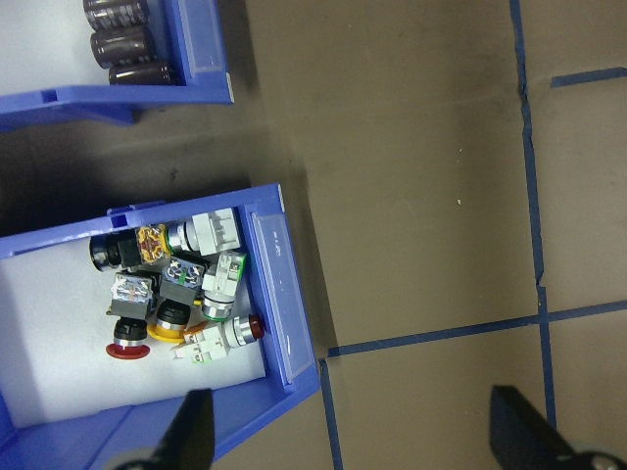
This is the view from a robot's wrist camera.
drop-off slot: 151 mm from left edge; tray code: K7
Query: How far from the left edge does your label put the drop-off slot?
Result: 151 mm
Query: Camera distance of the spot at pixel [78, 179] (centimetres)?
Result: 44.7
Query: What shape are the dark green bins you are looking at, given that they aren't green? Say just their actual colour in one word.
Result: Blue
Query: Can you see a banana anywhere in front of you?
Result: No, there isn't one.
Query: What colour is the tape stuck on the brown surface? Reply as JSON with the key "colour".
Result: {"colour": "blue"}
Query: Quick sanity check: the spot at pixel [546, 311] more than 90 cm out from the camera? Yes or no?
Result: No.
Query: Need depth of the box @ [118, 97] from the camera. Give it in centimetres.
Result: 32.2
